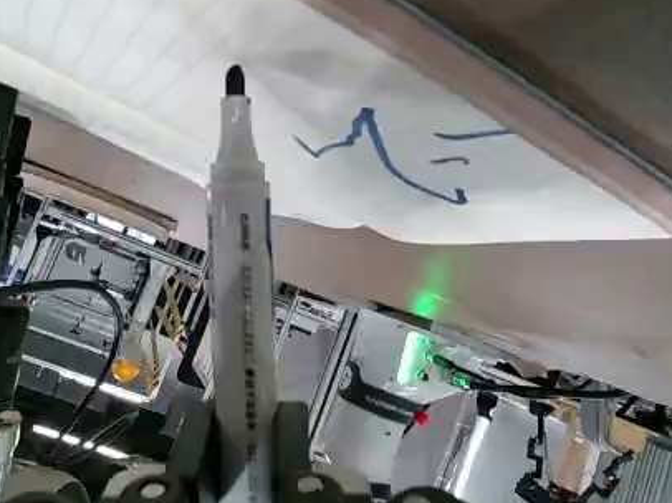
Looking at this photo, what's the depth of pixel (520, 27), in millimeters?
roughly 110 mm
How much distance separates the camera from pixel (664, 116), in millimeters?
roughly 124 mm
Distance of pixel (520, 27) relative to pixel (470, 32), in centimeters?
roughly 1.0 cm
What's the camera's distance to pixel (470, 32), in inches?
roughly 4.6 in
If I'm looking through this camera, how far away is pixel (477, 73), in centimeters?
roughly 12.4 cm
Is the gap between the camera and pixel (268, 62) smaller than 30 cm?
yes
